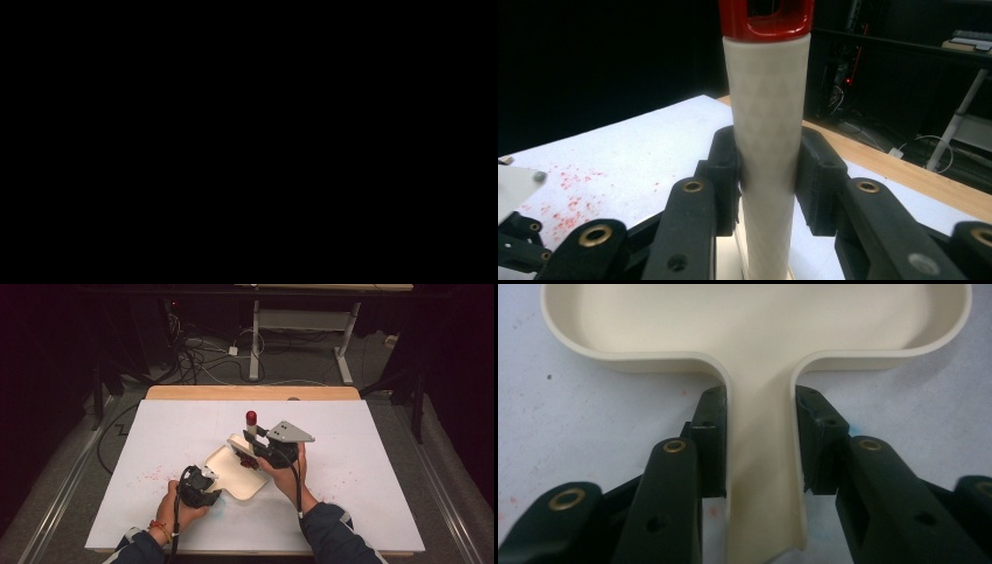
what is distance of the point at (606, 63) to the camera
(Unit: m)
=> 0.99 m
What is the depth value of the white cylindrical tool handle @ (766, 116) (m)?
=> 0.08 m
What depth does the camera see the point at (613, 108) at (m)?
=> 1.07 m
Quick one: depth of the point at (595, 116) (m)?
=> 1.02 m
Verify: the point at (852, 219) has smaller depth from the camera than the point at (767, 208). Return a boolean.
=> true
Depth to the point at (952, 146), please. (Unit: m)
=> 1.36 m
